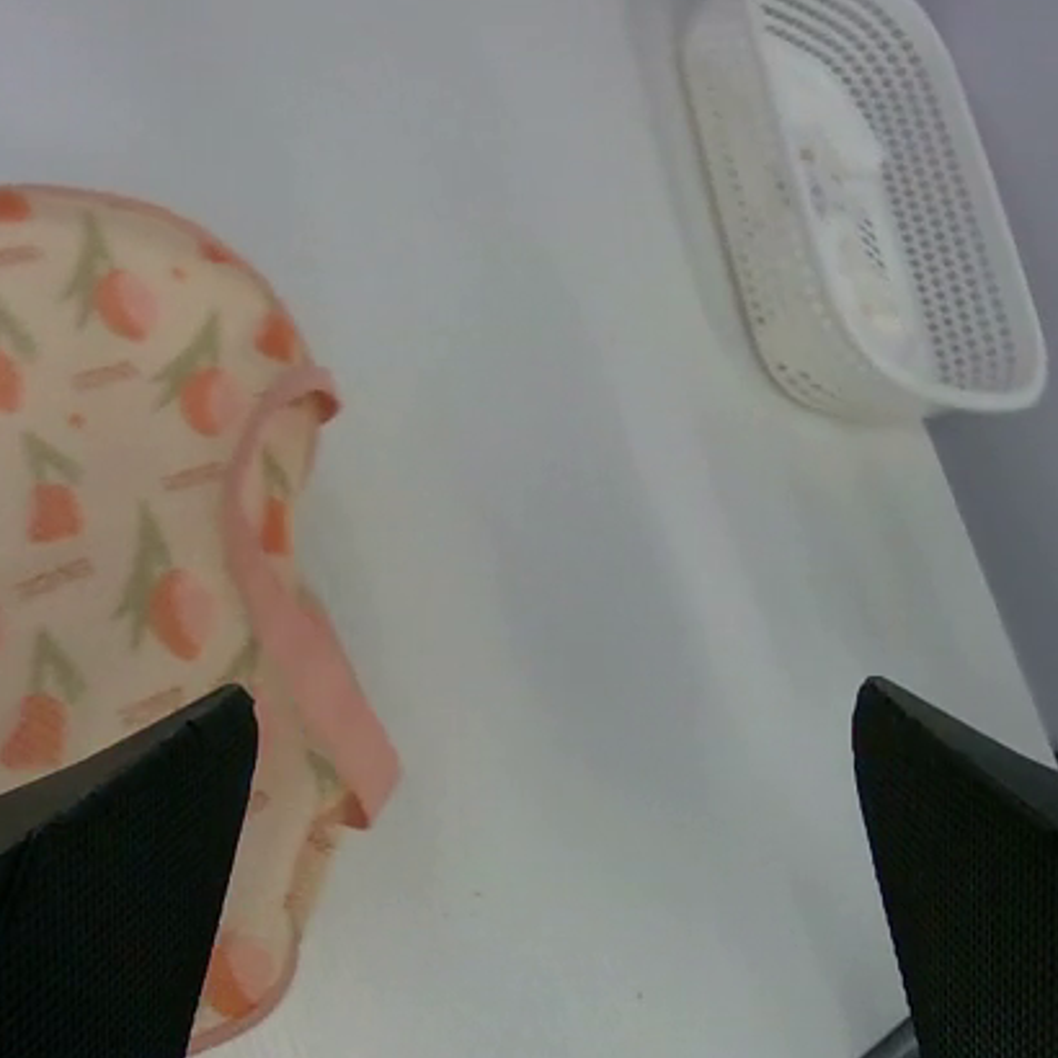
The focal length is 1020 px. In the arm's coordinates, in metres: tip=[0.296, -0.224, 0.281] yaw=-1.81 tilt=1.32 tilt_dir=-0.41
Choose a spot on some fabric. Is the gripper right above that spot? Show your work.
Fabric: pixel (45, 403)
Going straight down, the gripper lands at: (115, 869)
Offset right in the image ≈ -0.059 m
Offset up in the image ≈ 0.144 m
Image right, in the arm's axes = (cos(yaw), sin(yaw)) = (cos(-1.81), sin(-1.81)) = (-0.237, -0.972)
Image up, in the arm's axes = (-sin(yaw), cos(yaw)) = (0.972, -0.237)
Move = offset right * image right + offset up * image up = -0.059 * (-0.237, -0.972) + 0.144 * (0.972, -0.237) = (0.154, 0.023) m
Goal = tip + move = (0.296, -0.224) + (0.154, 0.023) = (0.450, -0.201) m
Length of the move = sqrt(0.154^2 + 0.023^2) = 0.156 m
Lined up (within 0.02 m)? 0.156 >= 0.02, so no
